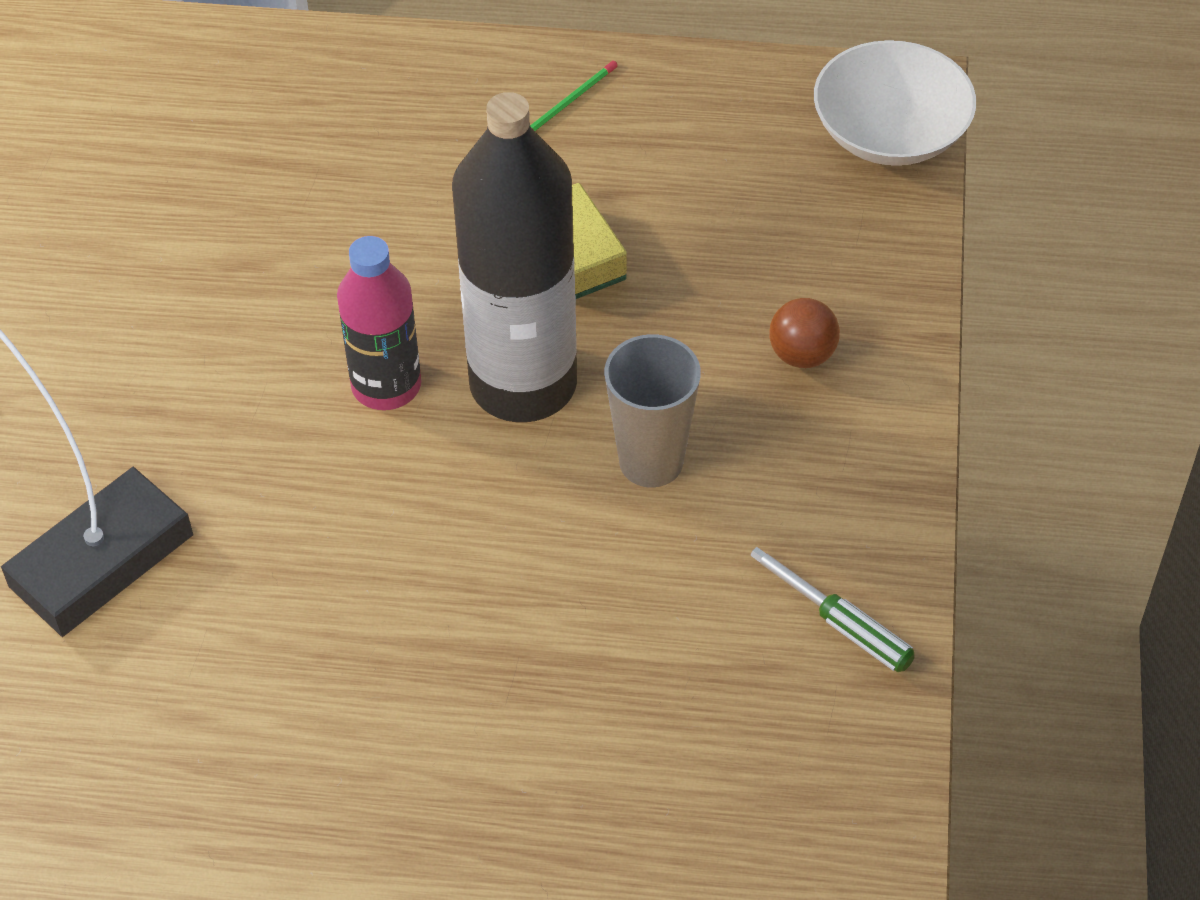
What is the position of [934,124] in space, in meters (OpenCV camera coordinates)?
(0.293, -0.285, 2.070)

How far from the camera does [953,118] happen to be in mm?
2057

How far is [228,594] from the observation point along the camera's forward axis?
70.63 inches

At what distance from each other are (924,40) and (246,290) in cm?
174.7

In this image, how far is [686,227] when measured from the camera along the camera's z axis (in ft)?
6.593

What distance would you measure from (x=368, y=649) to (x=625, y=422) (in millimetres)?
257

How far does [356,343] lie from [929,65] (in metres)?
0.595

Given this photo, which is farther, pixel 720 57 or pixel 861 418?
pixel 720 57

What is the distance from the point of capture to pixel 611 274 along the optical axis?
6.429 feet

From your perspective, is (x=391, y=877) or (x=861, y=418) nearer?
(x=391, y=877)

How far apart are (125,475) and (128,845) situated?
30.2 centimetres

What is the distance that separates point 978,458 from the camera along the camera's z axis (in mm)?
3019

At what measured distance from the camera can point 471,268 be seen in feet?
5.764

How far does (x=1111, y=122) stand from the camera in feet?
11.046

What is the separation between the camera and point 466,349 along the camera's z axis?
186.6 cm

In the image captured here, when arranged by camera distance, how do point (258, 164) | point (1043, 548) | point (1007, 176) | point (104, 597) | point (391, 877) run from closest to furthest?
1. point (391, 877)
2. point (104, 597)
3. point (258, 164)
4. point (1043, 548)
5. point (1007, 176)

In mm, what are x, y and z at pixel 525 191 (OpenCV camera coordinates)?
(-53, -185, 1690)
